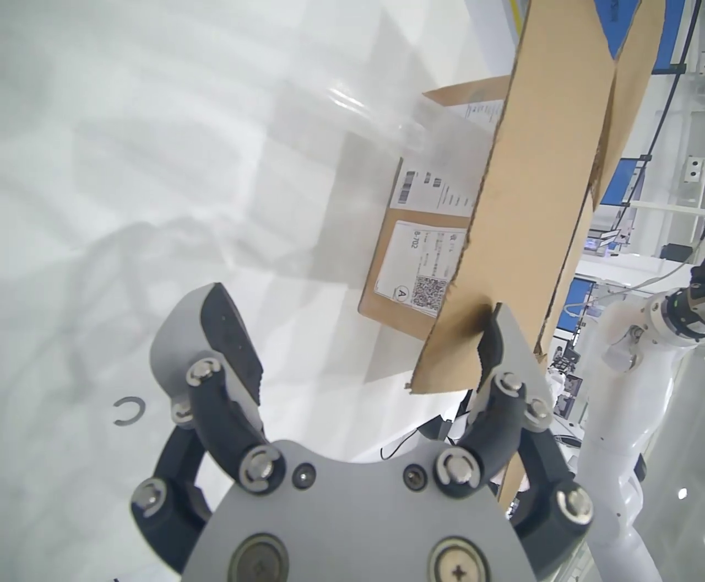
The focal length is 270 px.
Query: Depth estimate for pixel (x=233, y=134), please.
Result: The range from the camera to pixel (x=233, y=134) is 14.9 cm.
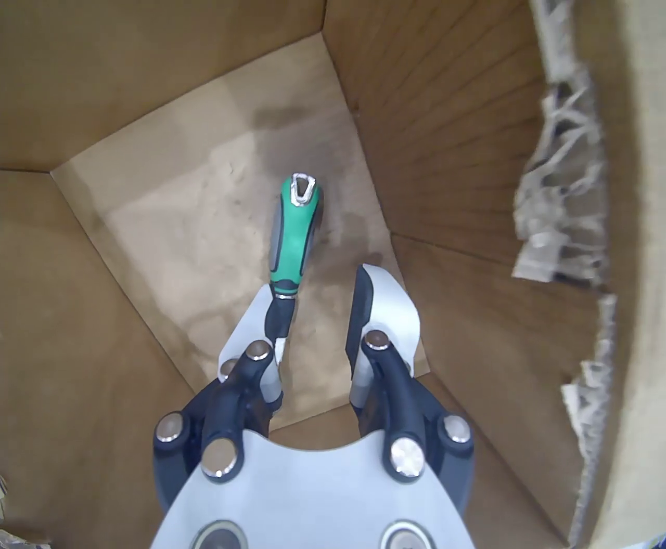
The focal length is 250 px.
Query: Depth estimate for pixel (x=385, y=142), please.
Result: The range from the camera to pixel (x=385, y=142) is 13.9 cm.
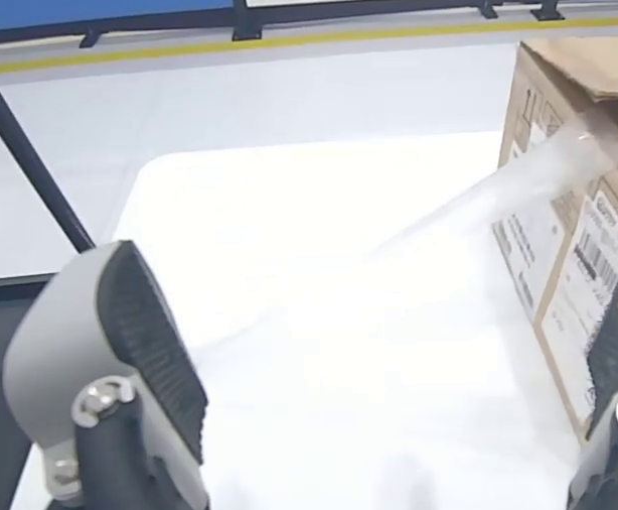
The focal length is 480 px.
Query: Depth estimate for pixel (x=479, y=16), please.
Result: The range from the camera to pixel (x=479, y=16) is 228.7 cm.
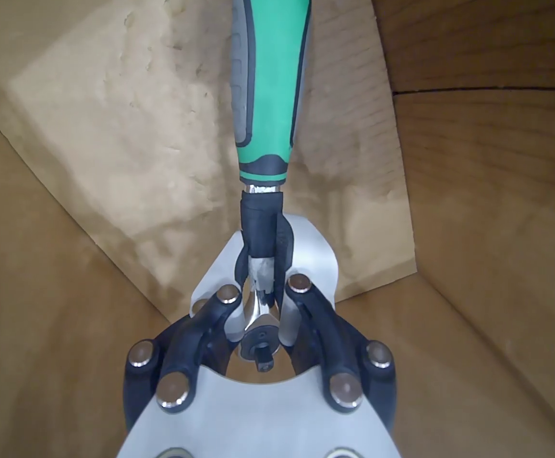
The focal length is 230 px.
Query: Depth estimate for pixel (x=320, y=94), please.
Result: The range from the camera to pixel (x=320, y=94) is 13.6 cm.
